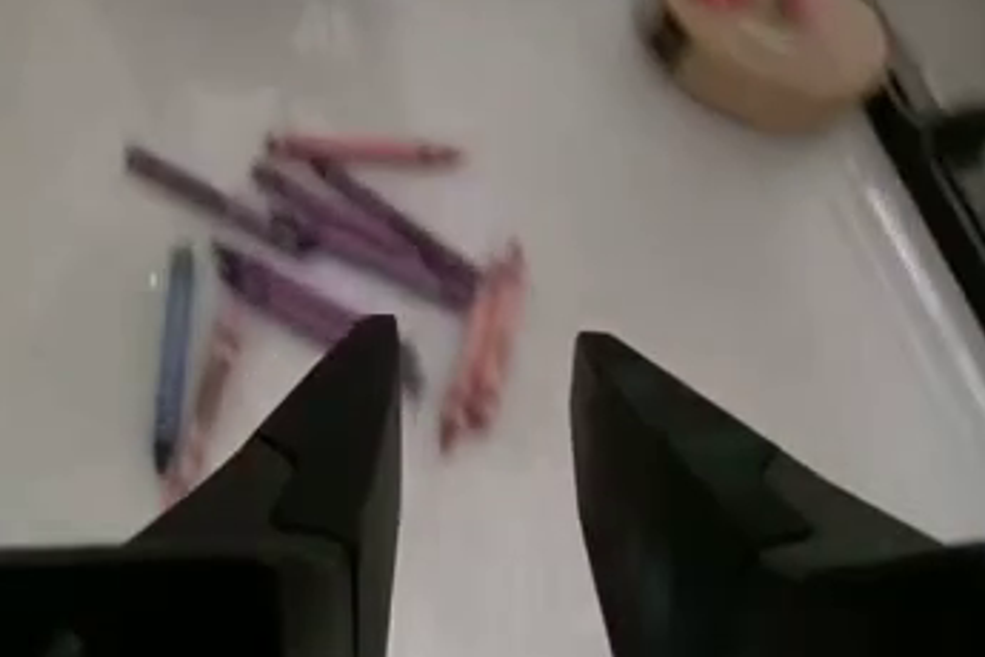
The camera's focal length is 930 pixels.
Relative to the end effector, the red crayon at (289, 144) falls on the left.
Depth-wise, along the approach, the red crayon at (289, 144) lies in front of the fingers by 11.7 inches.
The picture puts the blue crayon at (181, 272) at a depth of 14.0 inches.
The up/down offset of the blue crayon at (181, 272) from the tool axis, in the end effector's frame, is 3.6 inches down.
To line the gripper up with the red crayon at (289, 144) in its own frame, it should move 2.4 inches left and 2.3 inches down.
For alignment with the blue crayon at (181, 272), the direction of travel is left.
